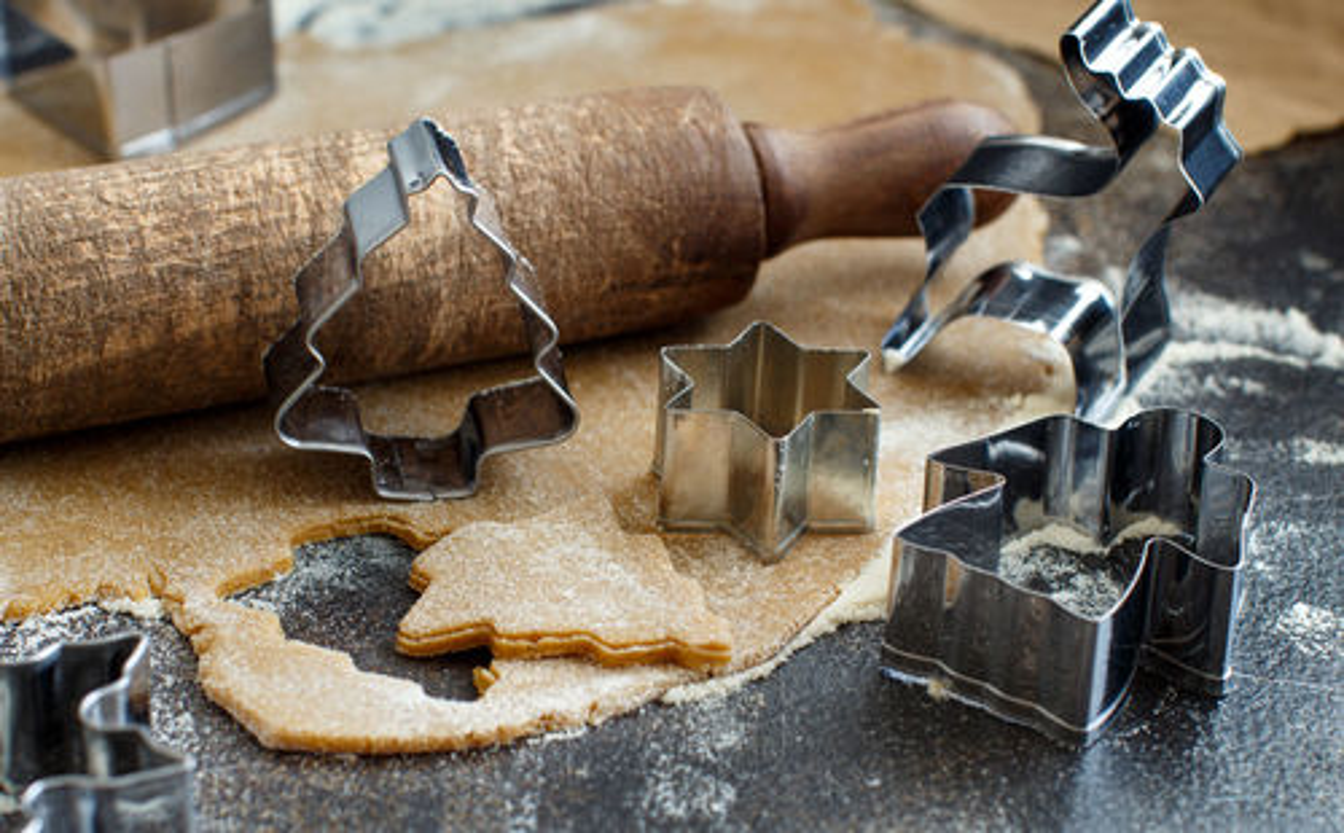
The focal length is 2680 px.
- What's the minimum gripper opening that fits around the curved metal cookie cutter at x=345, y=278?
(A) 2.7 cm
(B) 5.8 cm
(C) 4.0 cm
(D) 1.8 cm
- B
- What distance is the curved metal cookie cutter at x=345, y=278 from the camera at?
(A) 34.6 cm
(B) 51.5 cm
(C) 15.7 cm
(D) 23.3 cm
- B
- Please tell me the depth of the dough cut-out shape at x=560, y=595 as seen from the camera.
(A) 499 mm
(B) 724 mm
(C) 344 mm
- A
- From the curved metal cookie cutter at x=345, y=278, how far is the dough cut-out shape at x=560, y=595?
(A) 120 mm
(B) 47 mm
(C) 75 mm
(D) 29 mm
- C
